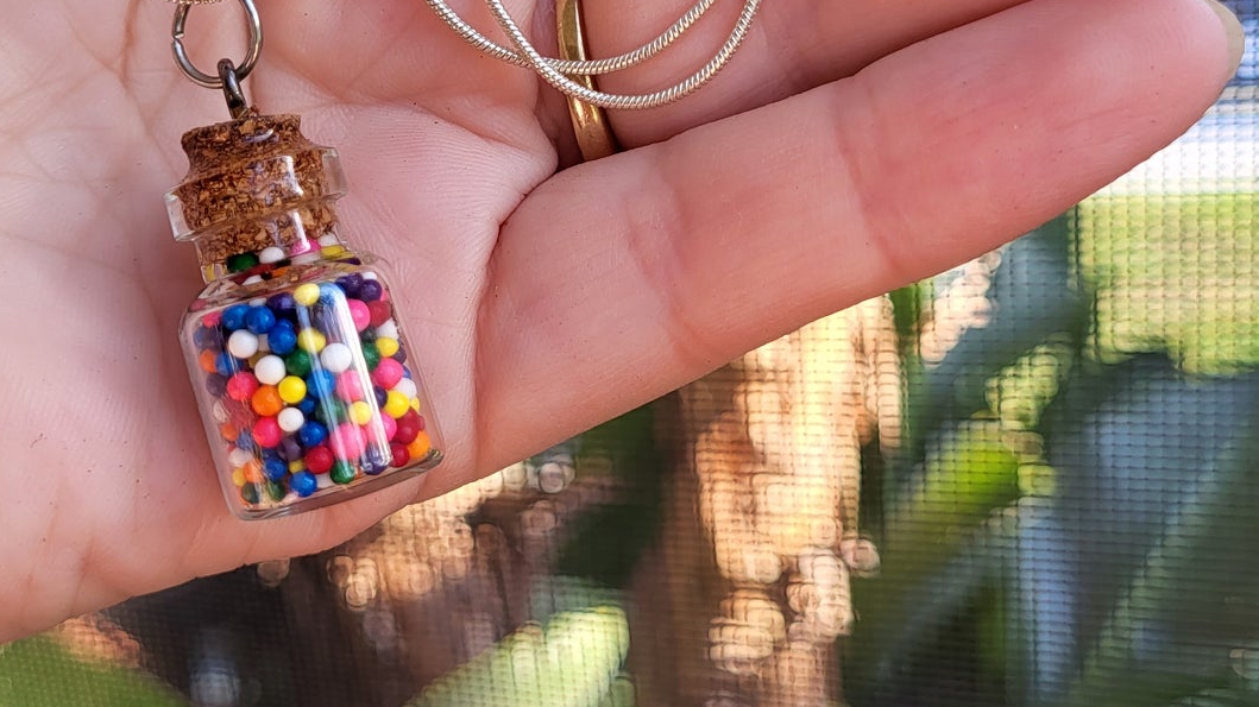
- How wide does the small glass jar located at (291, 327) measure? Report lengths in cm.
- About 1.5 centimetres, judging by the image.
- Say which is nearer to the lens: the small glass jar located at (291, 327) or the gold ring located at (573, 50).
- The small glass jar is nearer.
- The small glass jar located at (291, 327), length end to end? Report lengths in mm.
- Probably 27 millimetres.
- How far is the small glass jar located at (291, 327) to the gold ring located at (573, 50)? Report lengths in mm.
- My estimate is 38 millimetres.
